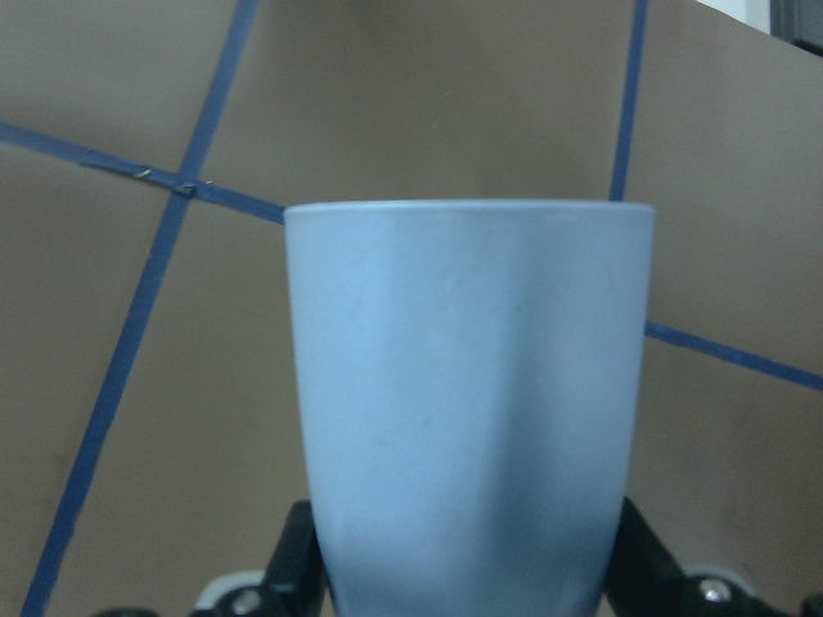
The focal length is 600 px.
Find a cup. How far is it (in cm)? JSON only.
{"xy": [470, 328], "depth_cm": 10.1}
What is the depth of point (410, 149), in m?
0.343
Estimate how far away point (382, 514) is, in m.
0.114
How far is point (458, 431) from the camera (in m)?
0.106
